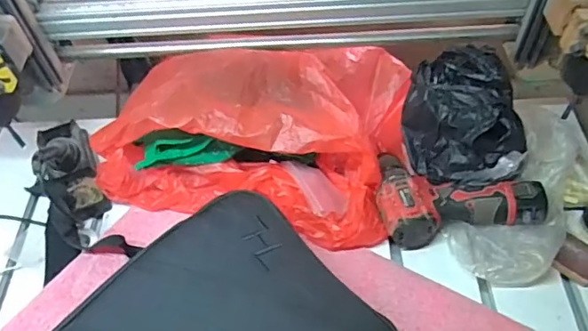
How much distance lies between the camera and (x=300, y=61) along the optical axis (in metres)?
0.655

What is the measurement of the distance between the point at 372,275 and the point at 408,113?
0.714 feet

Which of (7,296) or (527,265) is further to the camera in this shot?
(7,296)

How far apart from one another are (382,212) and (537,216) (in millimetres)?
188

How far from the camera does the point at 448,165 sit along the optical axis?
656 millimetres

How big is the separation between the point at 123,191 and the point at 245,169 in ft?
0.543

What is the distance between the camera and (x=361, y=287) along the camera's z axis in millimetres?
611

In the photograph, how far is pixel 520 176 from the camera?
2.148 ft

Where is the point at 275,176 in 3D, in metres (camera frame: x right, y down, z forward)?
(-0.024, 0.014, 0.648)

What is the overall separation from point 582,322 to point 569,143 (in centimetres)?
22.4

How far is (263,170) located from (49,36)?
33.2 centimetres

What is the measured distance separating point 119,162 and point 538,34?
1.805 feet

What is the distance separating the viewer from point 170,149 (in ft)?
2.115

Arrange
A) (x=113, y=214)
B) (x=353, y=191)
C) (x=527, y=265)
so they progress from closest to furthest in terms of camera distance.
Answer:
(x=527, y=265) → (x=353, y=191) → (x=113, y=214)

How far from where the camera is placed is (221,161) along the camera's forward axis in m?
0.671

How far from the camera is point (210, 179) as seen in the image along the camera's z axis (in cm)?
68.7

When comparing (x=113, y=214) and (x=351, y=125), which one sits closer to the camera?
(x=351, y=125)

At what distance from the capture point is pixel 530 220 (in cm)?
62.2

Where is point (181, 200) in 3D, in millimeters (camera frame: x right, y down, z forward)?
(-153, 48, 677)

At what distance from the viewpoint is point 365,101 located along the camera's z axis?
73.7 cm

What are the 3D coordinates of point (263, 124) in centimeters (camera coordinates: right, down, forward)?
(-3.7, -5.0, 59.9)

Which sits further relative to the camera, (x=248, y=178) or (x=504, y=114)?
(x=248, y=178)

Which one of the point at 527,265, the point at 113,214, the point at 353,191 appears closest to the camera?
the point at 527,265
